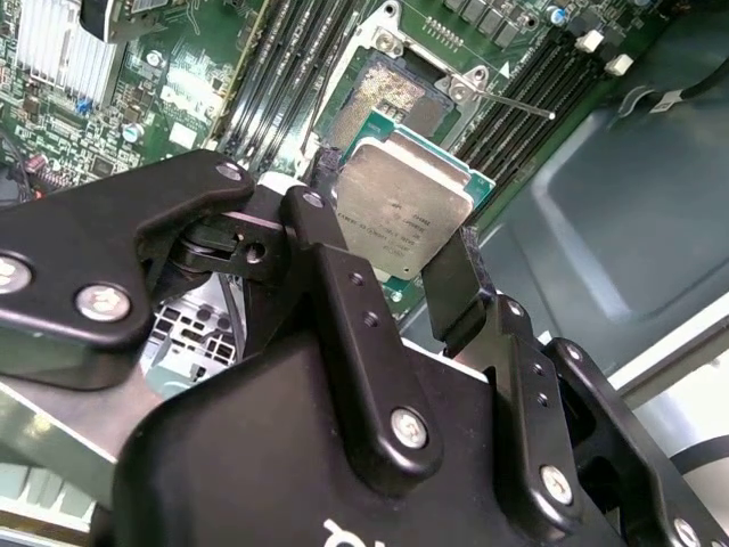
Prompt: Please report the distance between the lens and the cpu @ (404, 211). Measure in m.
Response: Looks like 0.145 metres.

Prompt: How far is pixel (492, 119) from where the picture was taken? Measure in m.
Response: 0.245 metres or so.

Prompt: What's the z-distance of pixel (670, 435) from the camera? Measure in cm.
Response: The camera is 31.5 centimetres from pixel (670, 435).

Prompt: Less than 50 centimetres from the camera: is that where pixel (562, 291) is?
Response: yes

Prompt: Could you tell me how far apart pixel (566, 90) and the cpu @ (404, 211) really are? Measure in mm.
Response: Somewhere around 150 millimetres.

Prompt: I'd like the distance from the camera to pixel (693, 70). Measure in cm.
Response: 19.3 centimetres.

